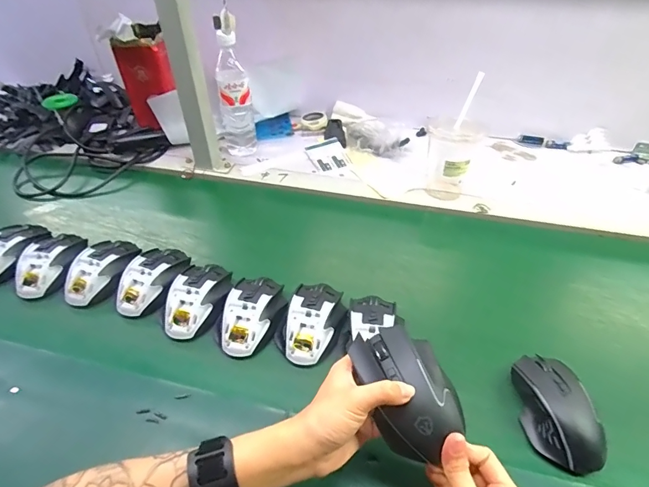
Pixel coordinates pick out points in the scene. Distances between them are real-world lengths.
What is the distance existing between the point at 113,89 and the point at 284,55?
40.8cm

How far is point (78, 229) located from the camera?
670 mm

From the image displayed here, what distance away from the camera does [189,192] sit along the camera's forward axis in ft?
2.54

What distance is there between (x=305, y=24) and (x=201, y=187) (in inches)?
15.53

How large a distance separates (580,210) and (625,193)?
4.13 inches

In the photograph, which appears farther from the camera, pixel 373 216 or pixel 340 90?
pixel 340 90

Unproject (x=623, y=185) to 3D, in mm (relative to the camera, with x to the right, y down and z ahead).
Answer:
(543, -105, 746)

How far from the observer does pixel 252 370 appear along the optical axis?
1.581 ft

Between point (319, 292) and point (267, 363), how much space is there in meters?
0.11

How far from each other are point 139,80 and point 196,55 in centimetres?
19.5

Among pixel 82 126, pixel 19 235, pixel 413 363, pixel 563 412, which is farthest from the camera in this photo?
pixel 82 126

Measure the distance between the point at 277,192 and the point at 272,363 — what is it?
36.4cm

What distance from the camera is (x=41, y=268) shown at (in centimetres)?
55.7

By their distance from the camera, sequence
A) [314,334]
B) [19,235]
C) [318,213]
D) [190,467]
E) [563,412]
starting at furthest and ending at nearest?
[318,213] > [19,235] > [314,334] > [563,412] > [190,467]

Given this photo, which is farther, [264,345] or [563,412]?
[264,345]

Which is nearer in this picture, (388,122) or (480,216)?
(480,216)

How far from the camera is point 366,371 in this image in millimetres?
366

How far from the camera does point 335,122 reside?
0.86m

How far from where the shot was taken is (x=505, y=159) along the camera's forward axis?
2.625 ft

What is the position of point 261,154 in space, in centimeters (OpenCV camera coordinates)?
(-12.7, -18.1, 82.9)

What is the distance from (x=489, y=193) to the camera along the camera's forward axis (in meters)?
0.72

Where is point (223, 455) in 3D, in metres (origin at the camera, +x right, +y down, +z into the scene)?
(-0.080, 0.168, 0.324)

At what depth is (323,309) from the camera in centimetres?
49.6
